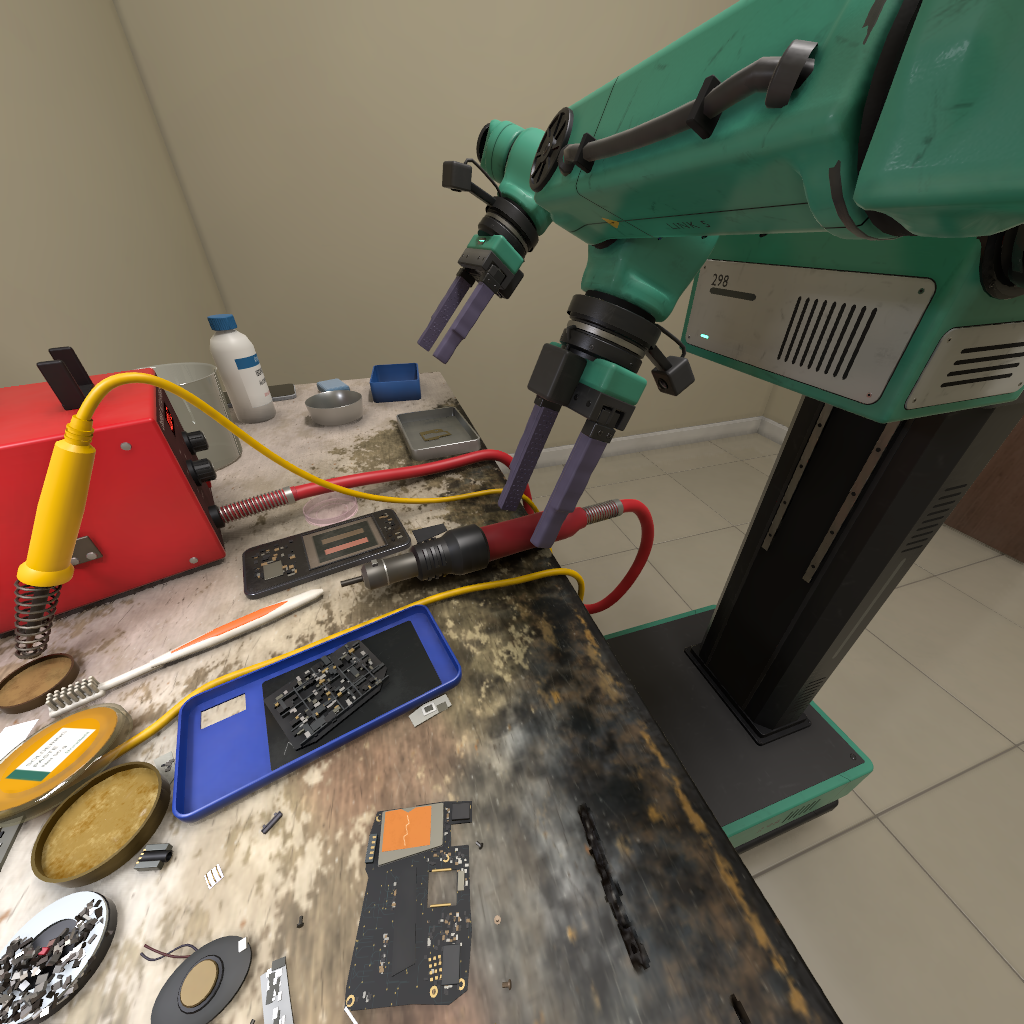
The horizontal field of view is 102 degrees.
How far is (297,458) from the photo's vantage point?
1.733 feet

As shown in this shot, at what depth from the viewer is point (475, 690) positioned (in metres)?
0.26

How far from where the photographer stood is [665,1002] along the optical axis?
0.515 ft

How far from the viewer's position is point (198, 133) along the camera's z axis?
112.8cm

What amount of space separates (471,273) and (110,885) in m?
0.59

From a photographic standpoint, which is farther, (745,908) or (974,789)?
(974,789)

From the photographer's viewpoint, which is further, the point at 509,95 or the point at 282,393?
the point at 509,95

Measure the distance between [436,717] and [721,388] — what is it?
2.38 metres

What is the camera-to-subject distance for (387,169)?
1290 mm

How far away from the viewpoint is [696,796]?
214 mm

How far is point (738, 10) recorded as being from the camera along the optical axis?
13.1 cm

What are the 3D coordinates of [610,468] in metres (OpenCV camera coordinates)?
(0.498, -0.220, 2.071)

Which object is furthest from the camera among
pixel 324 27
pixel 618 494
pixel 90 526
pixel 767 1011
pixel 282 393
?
pixel 618 494

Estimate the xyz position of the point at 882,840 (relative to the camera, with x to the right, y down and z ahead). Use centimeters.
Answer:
(73.7, 65.3, 81.4)

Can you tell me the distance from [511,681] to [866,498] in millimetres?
502

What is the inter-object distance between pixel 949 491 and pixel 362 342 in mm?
1621

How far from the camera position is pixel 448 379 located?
5.596 feet

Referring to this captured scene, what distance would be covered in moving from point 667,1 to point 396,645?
2037mm

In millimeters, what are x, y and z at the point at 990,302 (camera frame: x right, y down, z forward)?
(318, -139, 272)

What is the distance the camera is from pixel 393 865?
0.19 meters

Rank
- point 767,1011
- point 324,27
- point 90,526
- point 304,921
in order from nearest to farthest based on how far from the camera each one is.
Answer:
point 767,1011, point 304,921, point 90,526, point 324,27

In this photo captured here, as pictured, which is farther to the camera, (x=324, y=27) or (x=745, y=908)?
(x=324, y=27)

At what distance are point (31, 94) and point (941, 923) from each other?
2050 millimetres
